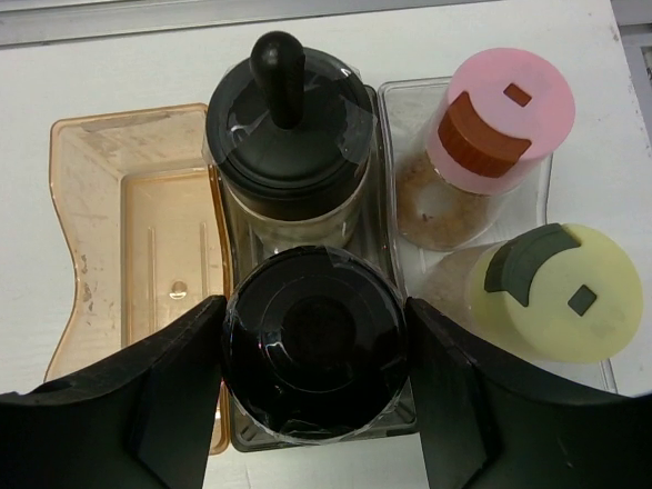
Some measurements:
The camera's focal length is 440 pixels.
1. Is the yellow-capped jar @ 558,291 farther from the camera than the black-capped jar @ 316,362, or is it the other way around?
the yellow-capped jar
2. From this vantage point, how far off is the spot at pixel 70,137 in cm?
21 cm
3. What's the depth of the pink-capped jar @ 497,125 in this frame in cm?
16 cm
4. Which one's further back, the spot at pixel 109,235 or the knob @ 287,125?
the spot at pixel 109,235
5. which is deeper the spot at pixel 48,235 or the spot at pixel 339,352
the spot at pixel 48,235
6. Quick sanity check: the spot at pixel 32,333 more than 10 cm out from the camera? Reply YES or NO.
YES
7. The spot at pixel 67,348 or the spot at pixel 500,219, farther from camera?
the spot at pixel 500,219
